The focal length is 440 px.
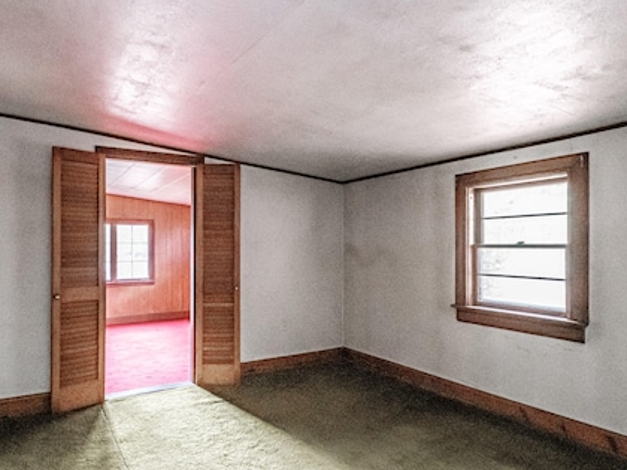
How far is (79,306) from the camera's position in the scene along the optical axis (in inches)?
133

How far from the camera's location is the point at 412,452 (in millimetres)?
2868

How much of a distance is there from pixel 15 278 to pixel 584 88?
3961 mm

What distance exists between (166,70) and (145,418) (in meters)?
2.53

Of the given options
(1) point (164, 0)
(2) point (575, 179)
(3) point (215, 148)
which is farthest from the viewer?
(3) point (215, 148)

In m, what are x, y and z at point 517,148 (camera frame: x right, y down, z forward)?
(1.54, -0.66, 3.50)

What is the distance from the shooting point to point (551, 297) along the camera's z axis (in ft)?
11.0

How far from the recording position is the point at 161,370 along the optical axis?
4480 millimetres

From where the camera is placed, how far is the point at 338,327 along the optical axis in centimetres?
506

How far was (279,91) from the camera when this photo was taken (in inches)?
98.2

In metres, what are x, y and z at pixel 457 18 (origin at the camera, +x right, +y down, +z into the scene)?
(0.53, -0.80, 1.68)

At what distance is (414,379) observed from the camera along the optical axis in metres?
4.22

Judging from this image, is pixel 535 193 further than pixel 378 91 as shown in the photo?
Yes

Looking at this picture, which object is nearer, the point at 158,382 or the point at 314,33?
the point at 314,33

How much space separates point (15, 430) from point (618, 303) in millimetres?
4155

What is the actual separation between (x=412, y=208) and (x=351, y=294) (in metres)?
1.28

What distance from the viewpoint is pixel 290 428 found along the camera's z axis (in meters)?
3.16

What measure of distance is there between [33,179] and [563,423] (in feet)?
14.2

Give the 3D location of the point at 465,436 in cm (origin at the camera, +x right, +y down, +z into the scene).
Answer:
(104, 141, 313)

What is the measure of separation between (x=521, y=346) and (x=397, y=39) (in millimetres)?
2581

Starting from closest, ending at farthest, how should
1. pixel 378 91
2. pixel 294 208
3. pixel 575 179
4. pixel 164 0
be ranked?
1. pixel 164 0
2. pixel 378 91
3. pixel 575 179
4. pixel 294 208

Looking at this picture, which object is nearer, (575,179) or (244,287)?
(575,179)

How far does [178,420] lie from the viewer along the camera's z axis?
10.6 feet
